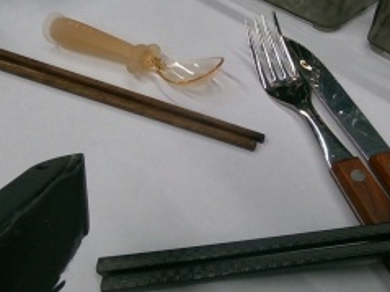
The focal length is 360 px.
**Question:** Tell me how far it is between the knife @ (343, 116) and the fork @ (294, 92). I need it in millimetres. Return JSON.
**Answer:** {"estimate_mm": 29}

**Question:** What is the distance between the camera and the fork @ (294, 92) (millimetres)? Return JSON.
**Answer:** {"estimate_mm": 188}

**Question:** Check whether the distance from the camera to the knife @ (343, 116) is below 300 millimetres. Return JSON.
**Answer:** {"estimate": true}

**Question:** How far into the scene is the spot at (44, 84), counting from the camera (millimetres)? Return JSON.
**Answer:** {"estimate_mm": 218}

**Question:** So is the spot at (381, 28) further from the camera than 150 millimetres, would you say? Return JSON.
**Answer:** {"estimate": true}

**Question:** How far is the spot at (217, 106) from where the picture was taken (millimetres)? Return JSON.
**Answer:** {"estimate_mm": 191}

